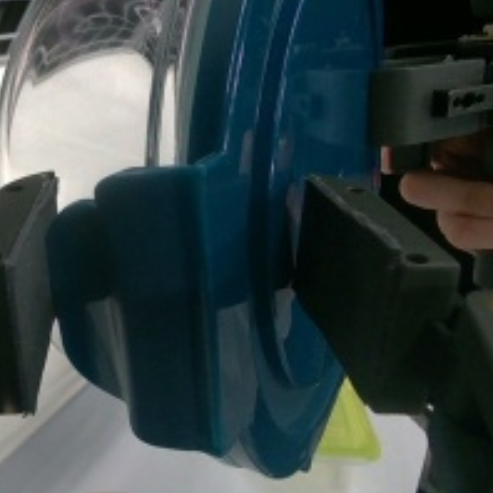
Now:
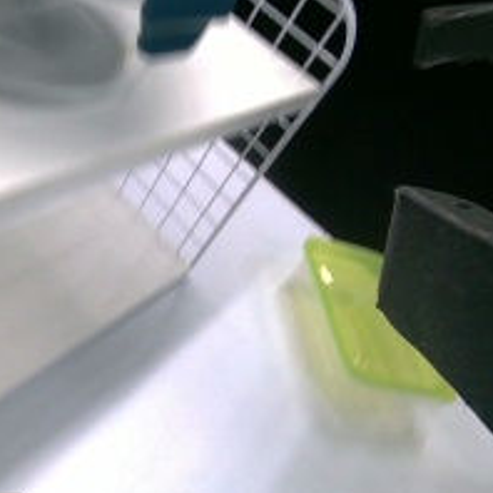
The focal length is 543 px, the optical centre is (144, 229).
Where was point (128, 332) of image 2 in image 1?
[87, 400]
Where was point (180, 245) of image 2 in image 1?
hidden
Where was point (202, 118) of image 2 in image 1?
hidden
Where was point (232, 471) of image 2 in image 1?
out of view
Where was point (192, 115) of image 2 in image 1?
hidden
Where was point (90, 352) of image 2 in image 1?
[51, 427]
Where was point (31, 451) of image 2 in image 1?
out of view
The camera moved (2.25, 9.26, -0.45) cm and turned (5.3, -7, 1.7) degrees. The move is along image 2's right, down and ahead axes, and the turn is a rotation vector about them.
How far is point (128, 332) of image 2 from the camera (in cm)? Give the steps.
Match in image 1: (87, 400)
Lens distortion: small
Without the rotation = (87, 400) rotated by (-5.3, 7, -1.7) degrees = (159, 457)
Parallax in y = 457 − 332 = 125 px
Pixels from centre = 457 − 229 = 228 px
Depth = (focal length × move down − pixels from centre × move ahead) ÷ parallax = (543 × 9.26 − 228 × (-0.45)) ÷ 125 = (5028.18 − (-102.6)) ÷ 125 = 5130.78 ÷ 125 = 41.0 cm
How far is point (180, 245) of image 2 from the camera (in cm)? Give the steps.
Match in image 1: hidden, so can't triangulate
Depth by eye ≈ 49.6 cm
